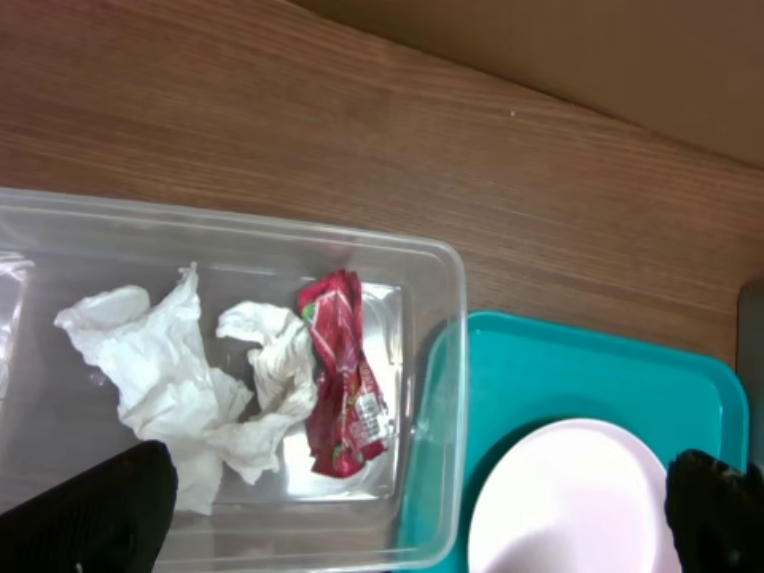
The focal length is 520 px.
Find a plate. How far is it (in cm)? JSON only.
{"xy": [572, 498], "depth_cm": 41.6}
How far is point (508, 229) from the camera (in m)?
0.447
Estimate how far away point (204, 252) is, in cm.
33.8
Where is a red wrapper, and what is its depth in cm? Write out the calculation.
Position in the image: (346, 427)
Endpoints: (336, 273), (351, 474)
Size in the image = √((351 - 336)² + (474 - 273)²) = 202 px
Real size ≈ 13.3 cm
Distance from the camera = focal length × real size / size in the image = 520 × 13.3 / 202 = 34.2 cm
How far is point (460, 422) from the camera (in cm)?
30.2
